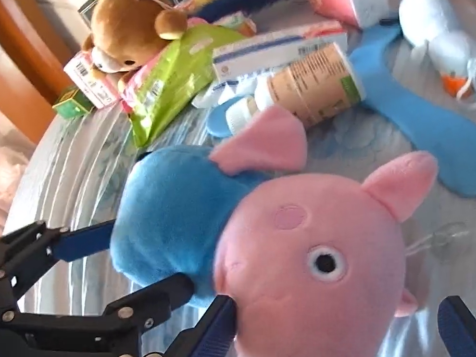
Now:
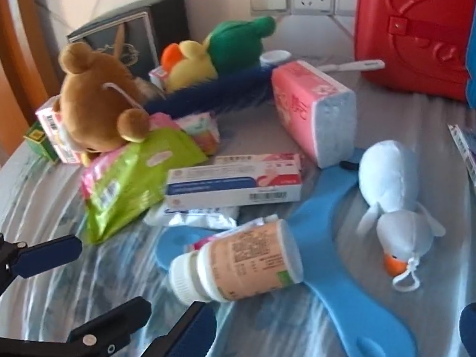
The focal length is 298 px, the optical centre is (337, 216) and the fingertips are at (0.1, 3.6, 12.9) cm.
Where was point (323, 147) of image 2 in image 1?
[360, 8]
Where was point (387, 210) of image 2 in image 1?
[435, 37]
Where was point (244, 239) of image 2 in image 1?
[301, 62]
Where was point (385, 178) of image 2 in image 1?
[426, 15]
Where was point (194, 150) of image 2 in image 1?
[234, 34]
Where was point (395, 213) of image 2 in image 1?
[443, 35]
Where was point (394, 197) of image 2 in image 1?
[438, 28]
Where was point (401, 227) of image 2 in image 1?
[452, 39]
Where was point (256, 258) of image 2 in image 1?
[317, 70]
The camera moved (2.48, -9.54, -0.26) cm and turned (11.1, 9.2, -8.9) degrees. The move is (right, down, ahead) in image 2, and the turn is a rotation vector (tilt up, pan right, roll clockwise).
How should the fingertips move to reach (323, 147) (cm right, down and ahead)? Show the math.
Same point in image 1: (360, 8)
Lens distortion: too large to triangulate
Estimated depth ≈ 30.7 cm
Right of the camera = (x - centre x) · depth / focal length = (323 - 337) · 30.7 / 298 = -1.4 cm
Down from the camera = (y - centre y) · depth / focal length = (147 - 216) · 30.7 / 298 = -7.1 cm
From the fingertips = (right, down, depth) - fingertips = (-1.4, -7.1, 30.7) - (0.1, 3.6, 12.9) = (-1.5, -10.7, 17.8) cm
Is that point where the fingertips would close? no
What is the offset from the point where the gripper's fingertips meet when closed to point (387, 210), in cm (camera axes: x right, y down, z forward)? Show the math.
Same point in image 1: (435, 37)
Lens distortion: too large to triangulate
Estimated depth ≈ 27.3 cm
Right of the camera = (x - centre x) · depth / focal length = (387 - 337) · 27.3 / 298 = 4.6 cm
Down from the camera = (y - centre y) · depth / focal length = (210 - 216) · 27.3 / 298 = -0.5 cm
From the fingertips = (right, down, depth) - fingertips = (4.6, -0.5, 27.3) - (0.1, 3.6, 12.9) = (4.5, -4.1, 14.4) cm
Is that point where the fingertips would close? no
